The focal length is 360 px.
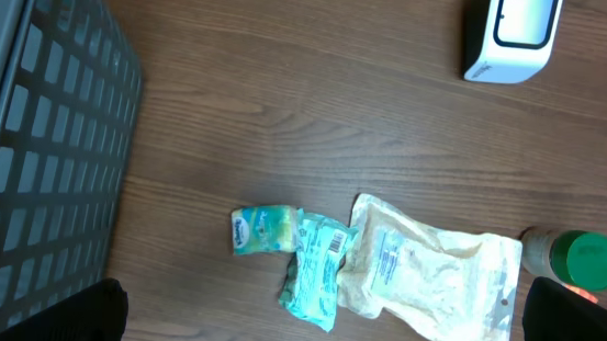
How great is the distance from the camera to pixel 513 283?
0.436 metres

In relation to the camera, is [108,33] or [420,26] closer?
[108,33]

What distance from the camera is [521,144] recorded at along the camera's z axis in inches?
18.79

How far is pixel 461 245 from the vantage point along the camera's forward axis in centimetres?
43.8

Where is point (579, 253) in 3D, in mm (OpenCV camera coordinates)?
(308, 93, 385)

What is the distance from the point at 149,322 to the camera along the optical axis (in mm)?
429

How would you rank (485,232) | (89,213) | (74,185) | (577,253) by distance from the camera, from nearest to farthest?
(74,185) → (89,213) → (577,253) → (485,232)

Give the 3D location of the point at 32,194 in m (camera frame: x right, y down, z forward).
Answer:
(-0.177, 0.016, 0.235)

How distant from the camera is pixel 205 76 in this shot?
0.453 metres

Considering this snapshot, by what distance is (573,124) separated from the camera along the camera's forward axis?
1.591 feet

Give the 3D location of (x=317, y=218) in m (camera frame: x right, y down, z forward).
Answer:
(0.018, 0.060, 0.440)

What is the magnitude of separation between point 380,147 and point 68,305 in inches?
16.47

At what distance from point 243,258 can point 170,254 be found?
87mm

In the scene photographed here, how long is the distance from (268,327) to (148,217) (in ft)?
0.652

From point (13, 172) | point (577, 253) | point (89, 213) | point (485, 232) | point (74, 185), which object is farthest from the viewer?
point (485, 232)

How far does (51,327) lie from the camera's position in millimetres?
69

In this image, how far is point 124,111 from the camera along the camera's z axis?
1.284 ft

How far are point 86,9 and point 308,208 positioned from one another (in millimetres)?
300

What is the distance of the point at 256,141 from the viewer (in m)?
0.452

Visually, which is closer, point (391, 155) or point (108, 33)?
point (108, 33)

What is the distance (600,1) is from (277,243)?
55.4cm

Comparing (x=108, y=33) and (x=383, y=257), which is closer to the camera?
(x=108, y=33)

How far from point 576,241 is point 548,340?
0.393m
